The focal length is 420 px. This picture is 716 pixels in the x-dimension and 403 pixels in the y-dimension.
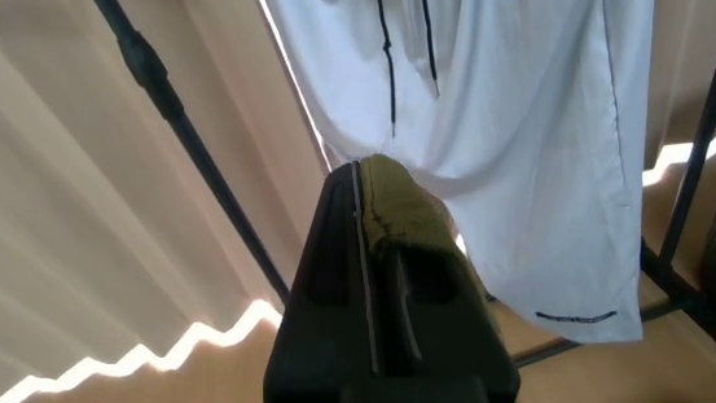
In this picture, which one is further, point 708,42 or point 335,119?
point 708,42

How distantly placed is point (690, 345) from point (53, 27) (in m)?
1.23

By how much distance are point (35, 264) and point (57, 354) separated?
1.048 ft

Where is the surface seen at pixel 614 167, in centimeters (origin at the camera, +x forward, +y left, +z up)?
(39.4, -23.4, 3.1)

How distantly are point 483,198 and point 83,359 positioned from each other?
1.06 metres

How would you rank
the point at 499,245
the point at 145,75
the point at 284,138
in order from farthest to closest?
the point at 284,138
the point at 499,245
the point at 145,75

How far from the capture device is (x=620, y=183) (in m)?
0.41

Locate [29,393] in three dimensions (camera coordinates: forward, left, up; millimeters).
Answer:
(1044, 860, -503)

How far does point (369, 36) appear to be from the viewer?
1.675 ft

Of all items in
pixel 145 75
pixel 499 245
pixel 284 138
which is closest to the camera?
pixel 145 75

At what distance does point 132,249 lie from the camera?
84.0cm

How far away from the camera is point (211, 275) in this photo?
94.3cm

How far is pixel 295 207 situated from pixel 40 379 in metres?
0.82

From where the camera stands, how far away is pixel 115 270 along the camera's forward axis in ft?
2.83

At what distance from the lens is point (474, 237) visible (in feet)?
1.91

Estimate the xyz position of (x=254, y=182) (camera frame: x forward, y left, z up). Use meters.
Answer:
(0.826, 0.207, 0.039)

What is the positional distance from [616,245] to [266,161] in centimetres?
58.4

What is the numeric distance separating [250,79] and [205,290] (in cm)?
53.2

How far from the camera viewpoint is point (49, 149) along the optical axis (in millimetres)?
665

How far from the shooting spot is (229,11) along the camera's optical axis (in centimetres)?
61.4

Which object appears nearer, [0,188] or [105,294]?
[0,188]

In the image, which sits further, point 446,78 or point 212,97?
point 212,97

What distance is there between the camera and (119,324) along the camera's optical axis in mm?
971
